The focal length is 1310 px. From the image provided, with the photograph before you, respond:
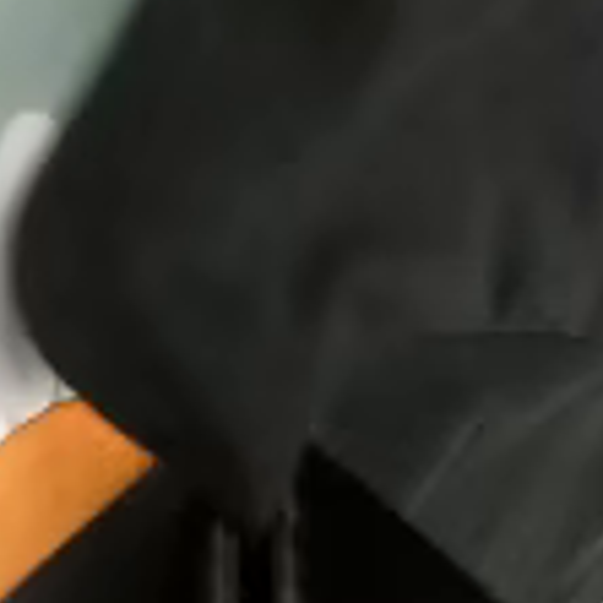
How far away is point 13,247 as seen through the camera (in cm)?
15.6

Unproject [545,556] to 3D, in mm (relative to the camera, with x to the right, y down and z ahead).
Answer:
(57, 60, 310)

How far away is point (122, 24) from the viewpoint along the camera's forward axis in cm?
15.2

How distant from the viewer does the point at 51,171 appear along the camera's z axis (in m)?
0.15

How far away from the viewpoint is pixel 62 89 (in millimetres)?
150

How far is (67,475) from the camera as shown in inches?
7.14

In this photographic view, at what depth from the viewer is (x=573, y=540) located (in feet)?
1.03

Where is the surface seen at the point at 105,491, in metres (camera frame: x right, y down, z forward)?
(-0.028, 0.027, 0.187)

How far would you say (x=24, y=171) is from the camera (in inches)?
5.97

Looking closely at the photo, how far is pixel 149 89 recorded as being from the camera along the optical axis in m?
0.16

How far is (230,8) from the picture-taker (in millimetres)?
161
